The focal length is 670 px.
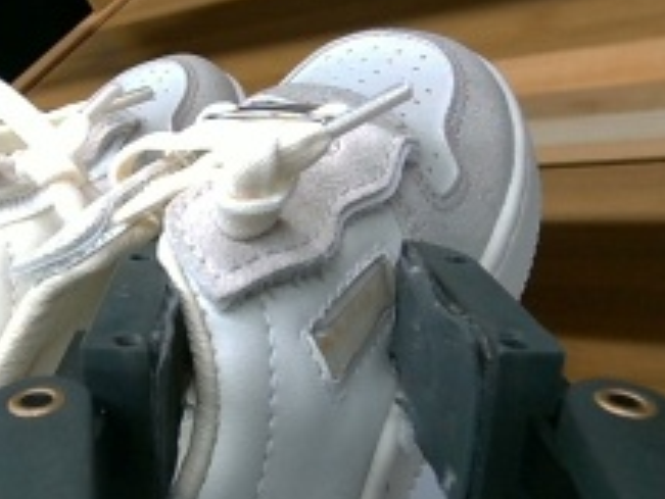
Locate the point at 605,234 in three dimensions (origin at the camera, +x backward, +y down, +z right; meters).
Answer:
(-0.404, -0.009, 0.152)

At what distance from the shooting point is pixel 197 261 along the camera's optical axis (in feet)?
0.288

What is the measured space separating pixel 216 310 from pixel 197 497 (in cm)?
2.3

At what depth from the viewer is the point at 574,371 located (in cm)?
34.3

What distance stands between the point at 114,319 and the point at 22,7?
64.48 inches

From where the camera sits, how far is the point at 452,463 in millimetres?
82

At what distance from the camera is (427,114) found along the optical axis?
13.7 cm

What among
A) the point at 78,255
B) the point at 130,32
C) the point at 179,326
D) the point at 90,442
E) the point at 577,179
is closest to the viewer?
the point at 90,442

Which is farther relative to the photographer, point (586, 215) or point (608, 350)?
point (586, 215)

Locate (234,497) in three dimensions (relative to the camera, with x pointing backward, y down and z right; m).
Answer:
(-0.081, 0.031, -0.012)

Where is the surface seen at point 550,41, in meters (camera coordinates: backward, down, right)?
(-0.224, -0.067, 0.068)

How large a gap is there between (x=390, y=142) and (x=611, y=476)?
7.2 cm

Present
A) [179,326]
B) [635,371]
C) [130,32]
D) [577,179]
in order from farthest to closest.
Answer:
[577,179]
[130,32]
[635,371]
[179,326]

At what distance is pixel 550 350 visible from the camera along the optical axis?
73 millimetres

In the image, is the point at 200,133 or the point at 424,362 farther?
the point at 200,133

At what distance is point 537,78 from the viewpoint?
210mm

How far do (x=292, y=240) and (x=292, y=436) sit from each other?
0.026 metres

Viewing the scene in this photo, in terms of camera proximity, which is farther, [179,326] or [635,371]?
[635,371]

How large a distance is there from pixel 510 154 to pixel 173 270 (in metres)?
0.077

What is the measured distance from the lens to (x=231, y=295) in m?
0.085

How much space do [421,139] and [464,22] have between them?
14.4 centimetres

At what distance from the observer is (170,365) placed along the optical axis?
0.252ft

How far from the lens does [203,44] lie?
333mm
